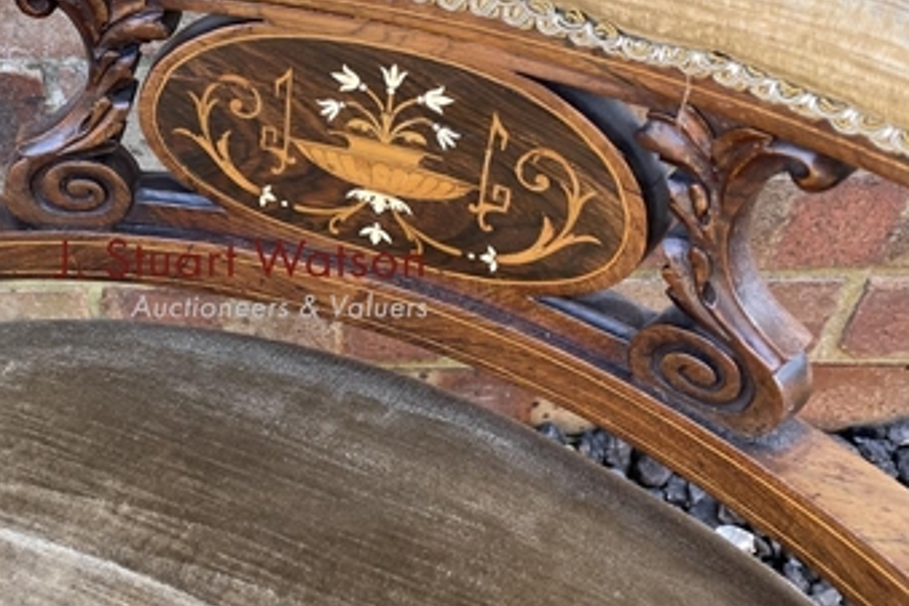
camera range to the carved scroll detail at pixel (722, 277) ... 104.7cm
direct distance the floral marquetry design at pixel (400, 159)–the carved scroll detail at pixel (722, 277) ... 17.6cm
range pixel (256, 143) to pixel (534, 274) ... 16.6cm
line length pixel (443, 199) to pixel (253, 63) ... 12.6cm
distance from camera to the floral marquetry design ... 108.1cm
pixel (253, 63) depth (from camera) ... 106.6cm
